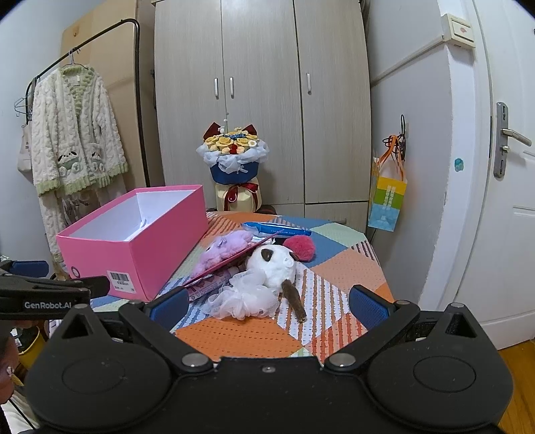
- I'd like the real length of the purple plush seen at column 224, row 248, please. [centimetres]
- Approx. 10.6 cm.
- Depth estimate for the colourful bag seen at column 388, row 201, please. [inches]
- Approx. 30.4 in.
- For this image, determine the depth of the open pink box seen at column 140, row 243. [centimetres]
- Approx. 32.9 cm.
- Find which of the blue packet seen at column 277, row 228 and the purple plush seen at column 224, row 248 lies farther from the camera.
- The blue packet.
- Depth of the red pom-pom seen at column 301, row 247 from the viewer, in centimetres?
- Approx. 43.8 cm.
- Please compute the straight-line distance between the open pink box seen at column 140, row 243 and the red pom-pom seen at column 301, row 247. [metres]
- Approx. 0.267 m.
